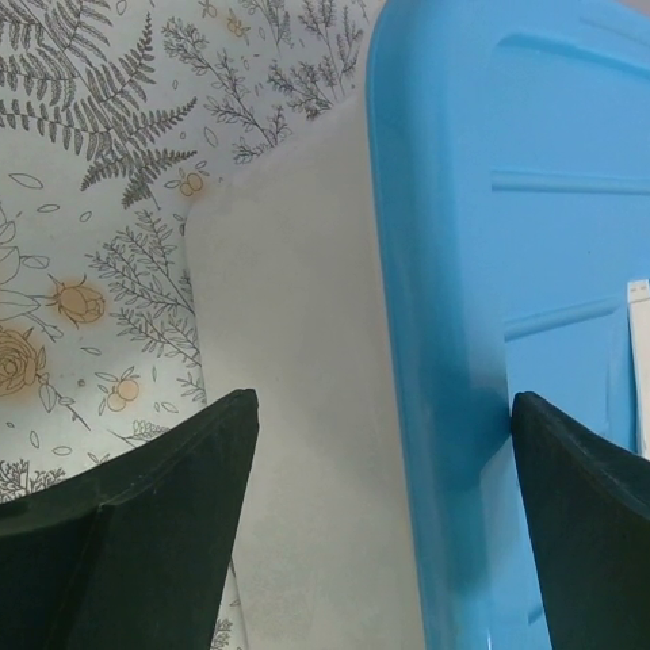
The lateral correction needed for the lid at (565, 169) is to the right.
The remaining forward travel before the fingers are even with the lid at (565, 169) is 0.074 metres.
